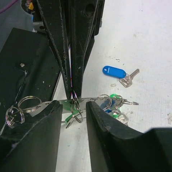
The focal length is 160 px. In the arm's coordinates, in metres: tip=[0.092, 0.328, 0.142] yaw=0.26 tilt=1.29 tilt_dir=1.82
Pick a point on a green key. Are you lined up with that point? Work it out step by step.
Green key: pixel (68, 118)
Spot straight below the gripper: (73, 108)
Gap right in the image ≈ -0.004 m
Gap up in the image ≈ 0.016 m (measured parallel to the ground, though from here the point appears below the landing spot)
Image right, in the arm's axes = (cos(yaw), sin(yaw)) = (cos(0.26), sin(0.26)) = (0.966, 0.257)
Image up, in the arm's axes = (-sin(yaw), cos(yaw)) = (-0.257, 0.966)
Move = gap right × image right + gap up × image up = -0.004 × (0.966, 0.257) + 0.016 × (-0.257, 0.966) = (-0.008, 0.014) m
Target = tip + move = (0.092, 0.328) + (-0.008, 0.014) = (0.084, 0.342) m
Distance to move = √((-0.008)² + 0.014²) = 0.016 m
Lined up (within 0.02 m)? 0.016 < 0.02, so yes
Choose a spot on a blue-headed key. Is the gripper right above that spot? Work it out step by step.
Blue-headed key: pixel (115, 71)
Spot straight below the gripper: (73, 108)
Gap right in the image ≈ 0.089 m
Gap up in the image ≈ 0.114 m
Image right, in the arm's axes = (cos(yaw), sin(yaw)) = (cos(0.26), sin(0.26)) = (0.966, 0.257)
Image up, in the arm's axes = (-sin(yaw), cos(yaw)) = (-0.257, 0.966)
Move = gap right × image right + gap up × image up = 0.089 × (0.966, 0.257) + 0.114 × (-0.257, 0.966) = (0.057, 0.133) m
Target = tip + move = (0.092, 0.328) + (0.057, 0.133) = (0.149, 0.461) m
Distance to move = √(0.057² + 0.133²) = 0.145 m
Lined up (within 0.02 m)? 0.145 ≥ 0.02, so no
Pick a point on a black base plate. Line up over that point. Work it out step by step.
Black base plate: pixel (16, 71)
Spot straight below the gripper: (73, 108)
Gap right in the image ≈ -0.113 m
Gap up in the image ≈ 0.110 m
Image right, in the arm's axes = (cos(yaw), sin(yaw)) = (cos(0.26), sin(0.26)) = (0.966, 0.257)
Image up, in the arm's axes = (-sin(yaw), cos(yaw)) = (-0.257, 0.966)
Move = gap right × image right + gap up × image up = -0.113 × (0.966, 0.257) + 0.110 × (-0.257, 0.966) = (-0.137, 0.077) m
Target = tip + move = (0.092, 0.328) + (-0.137, 0.077) = (-0.045, 0.405) m
Distance to move = √((-0.137)² + 0.077²) = 0.157 m
Lined up before moving (within 0.02 m)? 0.157 ≥ 0.02, so no
